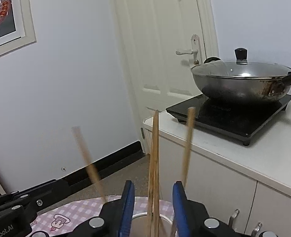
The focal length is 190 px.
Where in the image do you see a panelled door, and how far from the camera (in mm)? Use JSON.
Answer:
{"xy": [162, 28], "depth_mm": 1073}

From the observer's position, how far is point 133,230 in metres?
0.226

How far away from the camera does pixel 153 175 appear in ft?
0.748

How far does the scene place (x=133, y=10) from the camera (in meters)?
1.232

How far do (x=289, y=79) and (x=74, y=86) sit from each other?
1446 mm

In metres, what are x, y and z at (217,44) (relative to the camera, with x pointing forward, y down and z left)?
(0.811, -0.348, -0.326)

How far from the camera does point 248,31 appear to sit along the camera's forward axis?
652 mm

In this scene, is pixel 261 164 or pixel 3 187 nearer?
pixel 261 164

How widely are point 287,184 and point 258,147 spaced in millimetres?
130

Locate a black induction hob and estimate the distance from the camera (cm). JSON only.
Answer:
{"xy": [231, 118], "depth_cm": 44.2}

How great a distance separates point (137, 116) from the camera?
5.783ft

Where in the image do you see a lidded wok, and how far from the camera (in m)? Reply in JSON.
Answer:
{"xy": [242, 81], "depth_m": 0.401}

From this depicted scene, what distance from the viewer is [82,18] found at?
136.7 centimetres

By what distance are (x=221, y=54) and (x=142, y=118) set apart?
3.303 ft

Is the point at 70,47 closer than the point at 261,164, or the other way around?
the point at 261,164

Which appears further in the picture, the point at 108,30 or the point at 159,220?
the point at 108,30

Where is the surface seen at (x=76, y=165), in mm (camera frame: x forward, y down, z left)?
(1607, 405, 610)

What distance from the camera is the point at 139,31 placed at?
4.171 ft

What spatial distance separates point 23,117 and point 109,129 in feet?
2.479

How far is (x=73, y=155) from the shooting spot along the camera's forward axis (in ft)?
5.168
